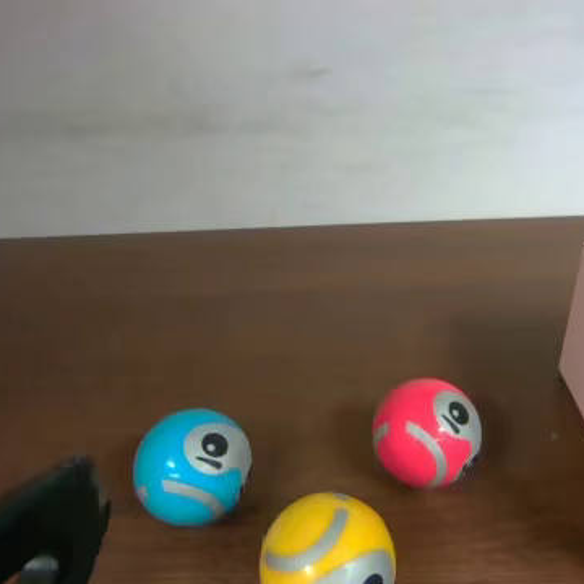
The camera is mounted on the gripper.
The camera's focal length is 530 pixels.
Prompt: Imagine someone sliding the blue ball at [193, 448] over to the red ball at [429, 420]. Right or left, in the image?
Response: right

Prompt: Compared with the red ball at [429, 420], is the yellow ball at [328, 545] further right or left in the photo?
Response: left

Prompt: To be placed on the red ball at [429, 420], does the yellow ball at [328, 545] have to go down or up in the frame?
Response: up

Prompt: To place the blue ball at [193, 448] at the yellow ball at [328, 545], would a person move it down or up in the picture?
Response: down

